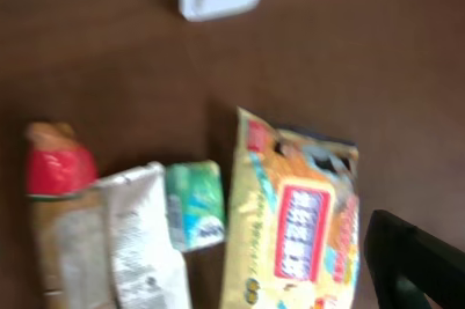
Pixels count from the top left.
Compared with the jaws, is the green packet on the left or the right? Right
